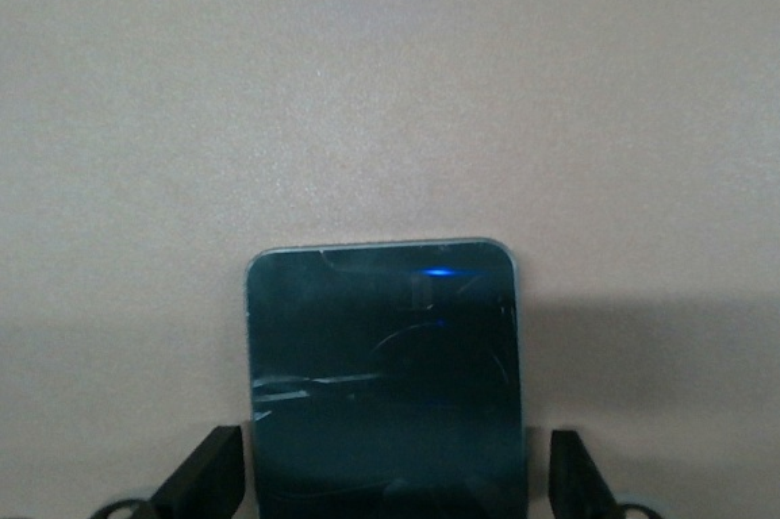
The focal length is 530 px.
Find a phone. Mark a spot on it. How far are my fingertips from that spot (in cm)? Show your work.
Where the fingertips would meet: pixel (401, 442), depth: about 16.4 cm
Phone: pixel (388, 442), depth: about 13.9 cm
Forward = object depth - fingertip depth = 13.9 - 16.4 = -2.5 cm
Right of the fingertips: about -0.2 cm
Down from the fingertips: about -0.9 cm
Straight-line distance = sqrt(forward^2 + right^2 + down^2) = sqrt((-2.5)^2 + (-0.2)^2 + (-0.9)^2) = 2.7 cm
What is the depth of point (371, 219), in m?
0.15
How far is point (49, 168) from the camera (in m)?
0.15
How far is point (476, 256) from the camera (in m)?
0.14
